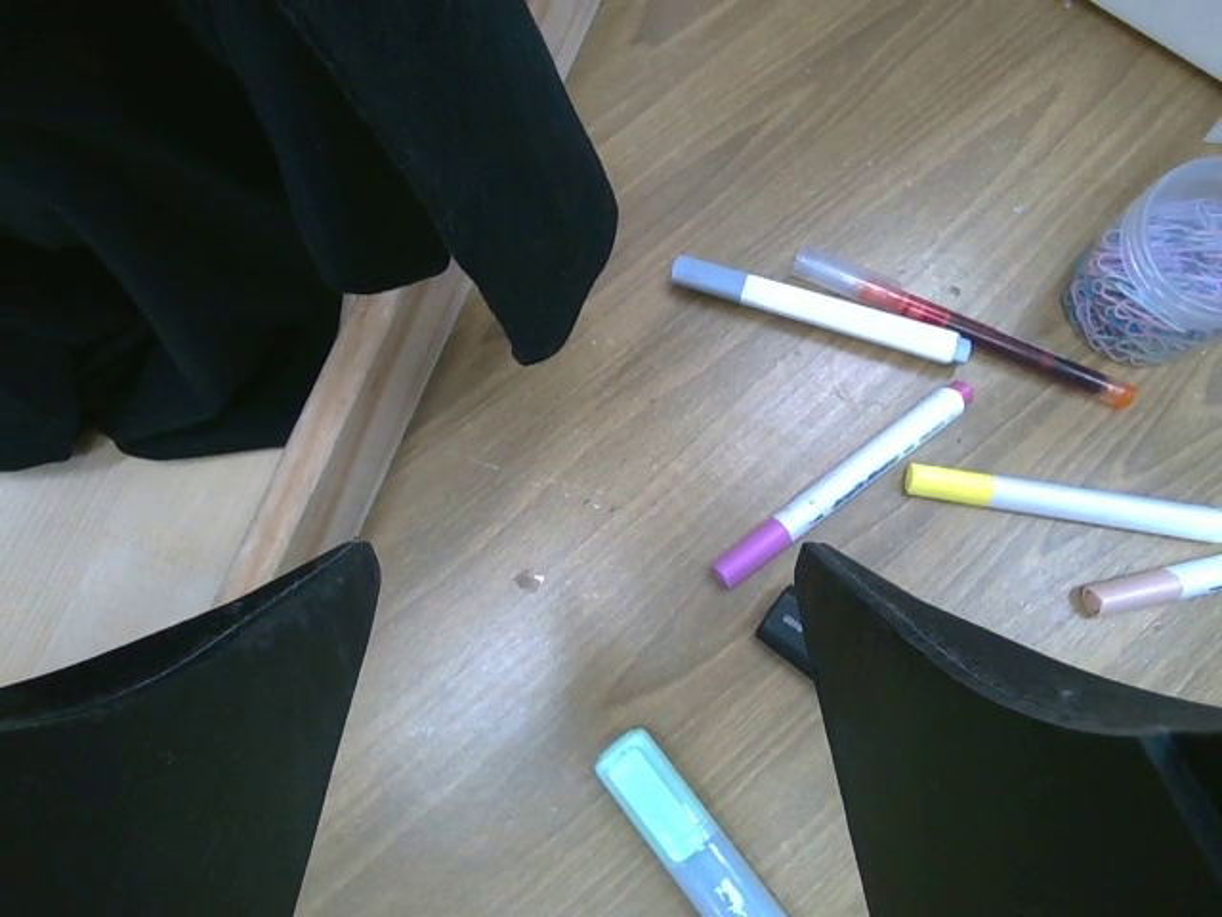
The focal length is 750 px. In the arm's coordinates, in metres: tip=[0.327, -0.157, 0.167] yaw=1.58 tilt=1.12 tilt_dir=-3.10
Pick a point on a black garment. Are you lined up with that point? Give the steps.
Black garment: pixel (222, 163)
Where the gripper would land if it went straight down: (630, 608)
Offset right in the image ≈ -0.098 m
Offset up in the image ≈ 0.107 m
Image right, in the arm's axes = (cos(yaw), sin(yaw)) = (cos(1.58), sin(1.58)) = (-0.009, 1.000)
Image up, in the arm's axes = (-sin(yaw), cos(yaw)) = (-1.000, -0.009)
Move = offset right × image right + offset up × image up = -0.098 × (-0.009, 1.000) + 0.107 × (-1.000, -0.009) = (-0.106, -0.099) m
Goal = tip + move = (0.327, -0.157) + (-0.106, -0.099) = (0.221, -0.256) m
Distance to move = √((-0.106)² + (-0.099)²) = 0.145 m
Lined up (within 0.02 m)? 0.145 ≥ 0.02, so no
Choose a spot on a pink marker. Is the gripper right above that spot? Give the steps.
Pink marker: pixel (948, 402)
Where the gripper would land if it went straight down: (630, 608)
Offset right in the image ≈ 0.125 m
Offset up in the image ≈ 0.076 m
Image right, in the arm's axes = (cos(yaw), sin(yaw)) = (cos(1.58), sin(1.58)) = (-0.009, 1.000)
Image up, in the arm's axes = (-sin(yaw), cos(yaw)) = (-1.000, -0.009)
Move = offset right × image right + offset up × image up = 0.125 × (-0.009, 1.000) + 0.076 × (-1.000, -0.009) = (-0.077, 0.124) m
Goal = tip + move = (0.327, -0.157) + (-0.077, 0.124) = (0.250, -0.033) m
Distance to move = √((-0.077)² + 0.124²) = 0.146 m
Lined up (within 0.02 m)? 0.146 ≥ 0.02, so no
